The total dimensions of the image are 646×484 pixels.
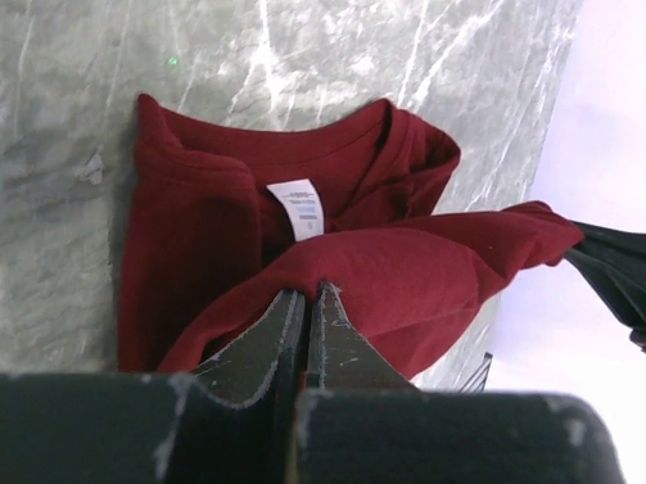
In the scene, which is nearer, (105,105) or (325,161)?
(105,105)

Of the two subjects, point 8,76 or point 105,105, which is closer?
point 8,76

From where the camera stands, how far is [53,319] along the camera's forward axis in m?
0.18

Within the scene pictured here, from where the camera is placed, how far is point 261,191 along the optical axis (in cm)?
23.5

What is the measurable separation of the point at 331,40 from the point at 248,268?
0.396 feet

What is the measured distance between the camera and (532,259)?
251 mm

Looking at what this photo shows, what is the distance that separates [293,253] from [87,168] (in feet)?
0.25

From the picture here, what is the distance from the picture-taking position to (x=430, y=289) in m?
0.20

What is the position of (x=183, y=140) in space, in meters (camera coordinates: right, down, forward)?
(-0.053, -0.039, 0.191)

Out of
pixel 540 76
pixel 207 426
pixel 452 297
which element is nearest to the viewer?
pixel 207 426

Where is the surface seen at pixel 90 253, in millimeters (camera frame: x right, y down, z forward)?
(-84, 4, 182)

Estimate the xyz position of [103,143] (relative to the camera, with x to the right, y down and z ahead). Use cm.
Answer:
(-7.5, -3.4, 17.1)

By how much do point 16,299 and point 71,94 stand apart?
7.0 cm

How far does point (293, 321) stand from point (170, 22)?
124mm

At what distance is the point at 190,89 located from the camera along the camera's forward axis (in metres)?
0.19

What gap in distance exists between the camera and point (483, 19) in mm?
373

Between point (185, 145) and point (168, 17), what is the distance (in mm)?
46

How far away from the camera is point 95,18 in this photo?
155mm

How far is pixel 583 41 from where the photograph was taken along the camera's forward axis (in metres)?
0.60

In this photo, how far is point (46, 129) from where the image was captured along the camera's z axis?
155 mm

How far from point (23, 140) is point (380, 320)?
0.13m

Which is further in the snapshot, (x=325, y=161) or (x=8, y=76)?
(x=325, y=161)

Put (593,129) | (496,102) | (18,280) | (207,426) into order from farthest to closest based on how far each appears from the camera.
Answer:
(593,129), (496,102), (18,280), (207,426)
